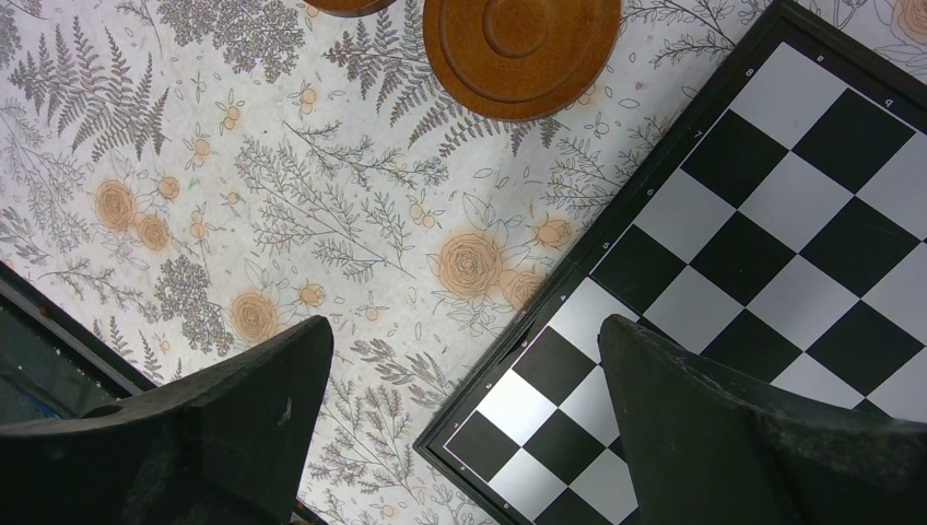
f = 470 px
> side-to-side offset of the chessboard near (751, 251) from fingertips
14.3 cm right
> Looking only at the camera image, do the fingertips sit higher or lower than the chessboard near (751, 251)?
Lower
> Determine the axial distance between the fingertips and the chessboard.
About 7.6 cm
